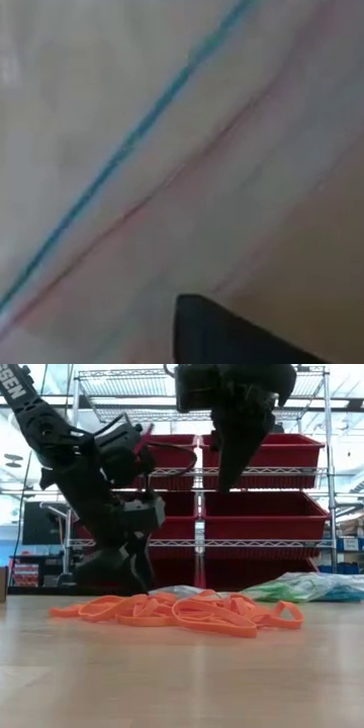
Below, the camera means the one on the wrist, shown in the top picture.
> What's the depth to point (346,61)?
Around 116 mm.
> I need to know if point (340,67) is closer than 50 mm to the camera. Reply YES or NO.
NO.
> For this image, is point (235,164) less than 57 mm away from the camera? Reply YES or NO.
NO.
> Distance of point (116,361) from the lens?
Around 124 mm.
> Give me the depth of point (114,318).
Around 125 mm.
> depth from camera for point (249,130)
Around 120 mm.
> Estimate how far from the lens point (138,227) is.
Around 125 mm.
